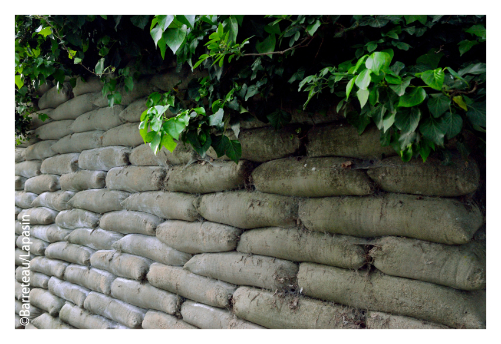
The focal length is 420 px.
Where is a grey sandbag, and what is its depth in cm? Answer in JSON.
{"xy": [395, 294], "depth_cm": 110.7}
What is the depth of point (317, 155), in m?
1.253
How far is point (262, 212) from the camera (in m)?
1.322
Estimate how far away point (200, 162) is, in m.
1.499
